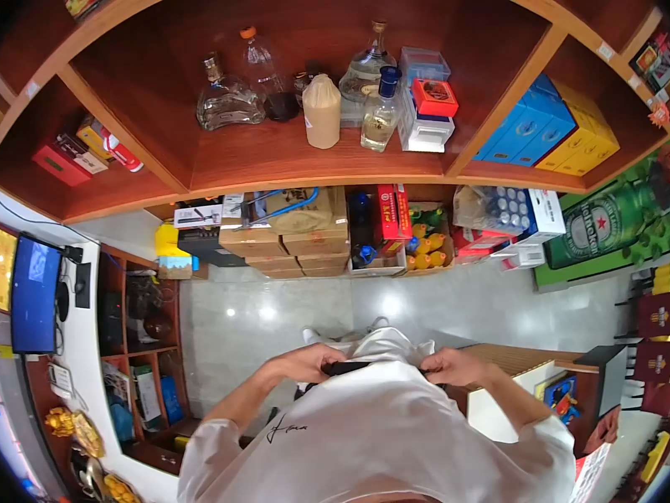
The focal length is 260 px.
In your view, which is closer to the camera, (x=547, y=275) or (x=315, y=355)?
(x=315, y=355)

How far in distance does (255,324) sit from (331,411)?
1304 millimetres

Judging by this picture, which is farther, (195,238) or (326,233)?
(195,238)

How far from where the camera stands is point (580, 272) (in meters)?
1.060

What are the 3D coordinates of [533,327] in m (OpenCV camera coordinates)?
(1.591, 0.623, 1.566)

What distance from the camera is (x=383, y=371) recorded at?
0.378 m

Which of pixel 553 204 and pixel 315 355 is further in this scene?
pixel 553 204

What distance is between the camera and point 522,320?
62.67 inches

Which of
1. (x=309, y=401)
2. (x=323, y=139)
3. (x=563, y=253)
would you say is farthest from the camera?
(x=563, y=253)

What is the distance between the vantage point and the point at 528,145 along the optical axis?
486mm

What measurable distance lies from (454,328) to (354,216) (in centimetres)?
110.0

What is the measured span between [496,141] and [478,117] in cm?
14.7

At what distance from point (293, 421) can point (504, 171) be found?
34.76 inches

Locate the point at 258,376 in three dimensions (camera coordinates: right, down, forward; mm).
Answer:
(-130, 209, 384)

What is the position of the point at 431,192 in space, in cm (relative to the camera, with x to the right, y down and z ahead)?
(43.1, -26.3, 108.7)

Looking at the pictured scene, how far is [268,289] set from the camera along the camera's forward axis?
1559 mm

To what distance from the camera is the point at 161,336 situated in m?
1.247

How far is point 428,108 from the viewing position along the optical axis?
0.442 metres

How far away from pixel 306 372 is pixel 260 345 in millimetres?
1171

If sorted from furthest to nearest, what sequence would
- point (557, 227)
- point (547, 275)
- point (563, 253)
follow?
point (547, 275)
point (563, 253)
point (557, 227)

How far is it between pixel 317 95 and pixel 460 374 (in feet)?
1.825

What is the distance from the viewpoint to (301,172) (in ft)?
1.991

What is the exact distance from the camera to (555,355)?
0.723 m
